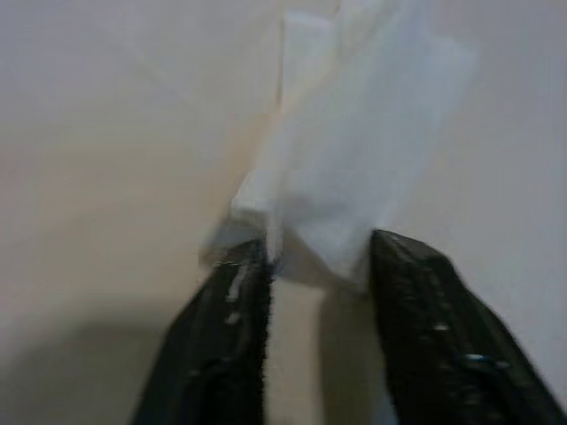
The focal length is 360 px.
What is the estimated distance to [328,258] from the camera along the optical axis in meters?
0.102

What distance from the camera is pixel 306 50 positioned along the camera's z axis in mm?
119

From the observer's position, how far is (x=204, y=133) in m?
0.103

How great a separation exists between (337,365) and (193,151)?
6.9cm

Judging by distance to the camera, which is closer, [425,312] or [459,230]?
[425,312]

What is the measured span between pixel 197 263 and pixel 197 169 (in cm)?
2.6

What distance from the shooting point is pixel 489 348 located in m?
0.062

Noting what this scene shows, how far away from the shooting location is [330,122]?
10.5 cm

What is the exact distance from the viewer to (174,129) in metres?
0.101

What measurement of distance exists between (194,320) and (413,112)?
0.294ft

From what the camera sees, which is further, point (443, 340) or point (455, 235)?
point (455, 235)

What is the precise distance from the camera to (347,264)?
0.100 metres

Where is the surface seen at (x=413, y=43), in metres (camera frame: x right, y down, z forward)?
(0.042, -0.055, 0.119)

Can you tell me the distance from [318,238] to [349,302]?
0.019 meters

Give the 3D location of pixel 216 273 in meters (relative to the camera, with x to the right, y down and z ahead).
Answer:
(-0.016, 0.014, 0.081)

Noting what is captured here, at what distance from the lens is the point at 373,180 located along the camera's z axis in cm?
10.4

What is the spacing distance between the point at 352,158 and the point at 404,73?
0.037 meters

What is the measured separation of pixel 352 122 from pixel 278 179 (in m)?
0.029

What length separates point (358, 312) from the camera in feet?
0.321

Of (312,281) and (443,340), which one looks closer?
(443,340)

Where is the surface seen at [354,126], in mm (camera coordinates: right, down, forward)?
(20, -25, 106)
